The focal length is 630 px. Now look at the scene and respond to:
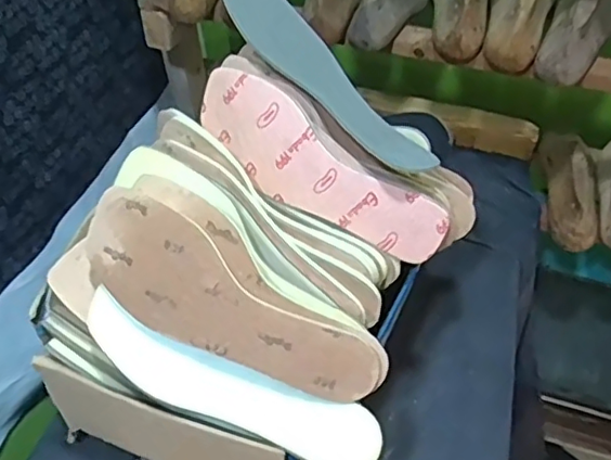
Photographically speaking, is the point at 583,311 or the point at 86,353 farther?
the point at 583,311

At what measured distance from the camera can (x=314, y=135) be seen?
0.517 meters

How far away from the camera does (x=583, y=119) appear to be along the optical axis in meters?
1.132

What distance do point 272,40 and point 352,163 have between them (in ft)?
0.415

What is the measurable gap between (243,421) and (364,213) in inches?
7.61

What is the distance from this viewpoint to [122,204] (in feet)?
1.520

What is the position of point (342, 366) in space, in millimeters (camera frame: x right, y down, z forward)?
(27, 98, 451)

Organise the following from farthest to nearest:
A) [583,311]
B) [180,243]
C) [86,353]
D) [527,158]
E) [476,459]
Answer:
[583,311] > [527,158] > [476,459] > [86,353] > [180,243]

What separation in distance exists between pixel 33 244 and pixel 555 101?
91.0 cm

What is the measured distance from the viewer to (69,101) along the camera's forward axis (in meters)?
0.844

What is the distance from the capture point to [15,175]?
78.0 centimetres

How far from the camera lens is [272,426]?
0.463 m

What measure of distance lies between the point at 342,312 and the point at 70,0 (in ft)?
1.904

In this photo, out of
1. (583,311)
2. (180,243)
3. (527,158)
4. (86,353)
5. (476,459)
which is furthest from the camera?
(583,311)

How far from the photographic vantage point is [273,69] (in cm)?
52.8

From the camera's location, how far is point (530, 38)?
67.9 cm

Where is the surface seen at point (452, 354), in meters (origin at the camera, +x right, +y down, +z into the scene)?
(0.165, 0.140, 0.704)

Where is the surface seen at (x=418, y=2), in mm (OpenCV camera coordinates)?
(140, -281, 775)

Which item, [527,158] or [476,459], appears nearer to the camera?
[476,459]

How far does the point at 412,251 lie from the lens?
1.737ft

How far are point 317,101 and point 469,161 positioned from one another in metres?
0.416

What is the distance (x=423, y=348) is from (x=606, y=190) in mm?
367

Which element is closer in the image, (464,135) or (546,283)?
(464,135)
